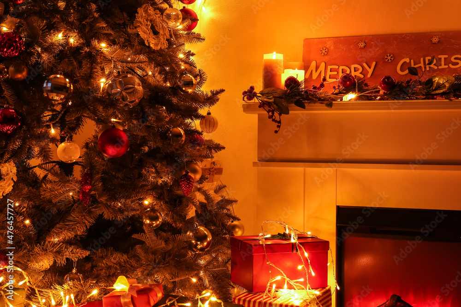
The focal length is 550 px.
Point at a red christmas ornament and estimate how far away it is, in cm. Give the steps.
Position in the image: (85, 188)
Endpoints: (84, 204), (87, 171)
Size in pixels = √((87 − 84)² + (204 − 171)²) = 33 px
True size ≈ 8.4 cm
Distance = focal length × true size ÷ size in pixels = 550 × 8.4 ÷ 33 = 140.0 cm
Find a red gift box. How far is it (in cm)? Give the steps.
Position in the image: (281, 257)
Endpoints: (231, 262), (327, 261)
Size in pixels = √((327 − 231)² + (262 − 261)²) = 96 px
True size ≈ 28.6 cm
Distance = focal length × true size ÷ size in pixels = 550 × 28.6 ÷ 96 = 163.9 cm
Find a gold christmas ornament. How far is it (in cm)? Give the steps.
Position in the image: (150, 23)
Endpoints: (141, 6), (162, 48)
Size in pixels = √((162 − 141)² + (48 − 6)²) = 47 px
True size ≈ 12.5 cm
Distance = focal length × true size ÷ size in pixels = 550 × 12.5 ÷ 47 = 146.3 cm
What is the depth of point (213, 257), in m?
1.693
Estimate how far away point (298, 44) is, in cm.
196.1
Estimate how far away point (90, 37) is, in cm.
143.5
